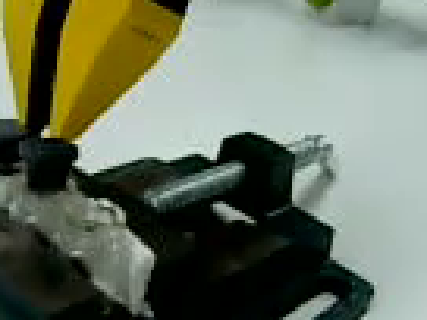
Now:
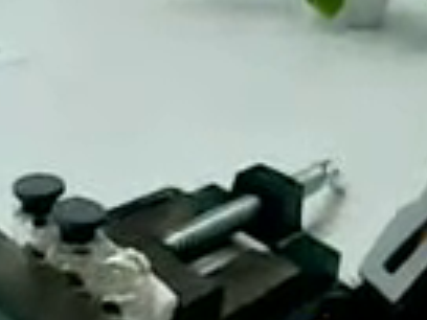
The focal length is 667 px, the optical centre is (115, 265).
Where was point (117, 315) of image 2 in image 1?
[86, 276]
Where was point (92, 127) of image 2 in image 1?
hidden
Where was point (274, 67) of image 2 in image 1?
[263, 54]
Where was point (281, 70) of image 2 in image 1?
[270, 57]
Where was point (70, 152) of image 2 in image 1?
hidden
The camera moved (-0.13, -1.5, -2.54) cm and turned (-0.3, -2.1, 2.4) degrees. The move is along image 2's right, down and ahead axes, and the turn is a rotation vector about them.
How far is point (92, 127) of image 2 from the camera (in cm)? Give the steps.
Match in image 1: hidden, so can't triangulate
Estimated depth ≈ 44.4 cm
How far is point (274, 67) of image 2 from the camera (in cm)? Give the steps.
Match in image 1: (263, 54)
Lens distortion: too large to triangulate
Estimated depth ≈ 58.9 cm
